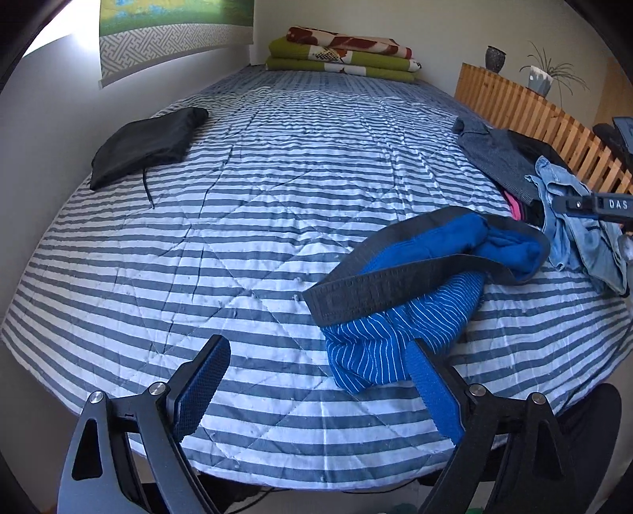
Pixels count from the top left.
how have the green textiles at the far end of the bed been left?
they're folded and stacked in a pile.
What's the depth of the bed at (237,222) in this frame? Roughly is fine.
Along the camera's viewing axis, the bed at (237,222) is 28 cm out.
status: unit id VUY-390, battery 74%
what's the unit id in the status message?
it's VUY-390
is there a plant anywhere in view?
yes, a spiky one in a pot.
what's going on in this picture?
two black grippers with blue pads are at the edge of a bed with a striped cover, with some clothes, a black pouch-like item and a stack of folded fabric on it.
